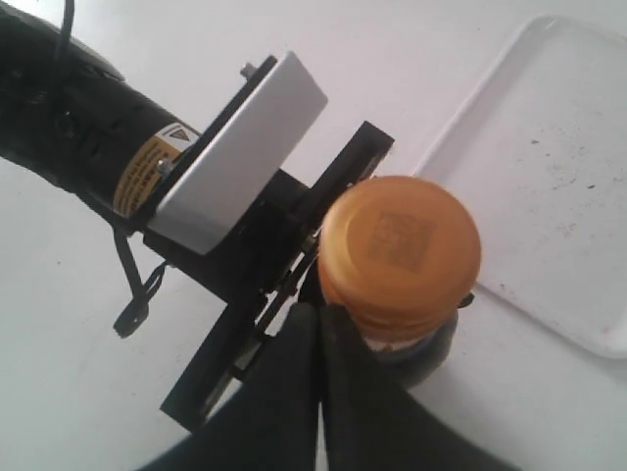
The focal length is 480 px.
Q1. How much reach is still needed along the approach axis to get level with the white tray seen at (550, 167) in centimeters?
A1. 28

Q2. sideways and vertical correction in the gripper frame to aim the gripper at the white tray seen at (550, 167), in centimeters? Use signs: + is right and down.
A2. (20, 3)

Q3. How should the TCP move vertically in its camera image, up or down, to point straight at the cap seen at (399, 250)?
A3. up

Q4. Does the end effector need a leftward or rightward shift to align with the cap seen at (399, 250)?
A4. right

